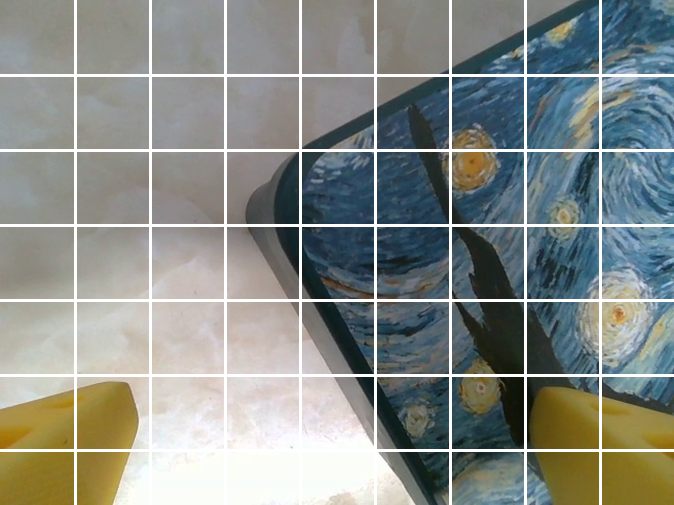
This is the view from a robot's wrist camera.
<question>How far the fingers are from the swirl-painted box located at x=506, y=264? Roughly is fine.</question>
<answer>5 cm</answer>
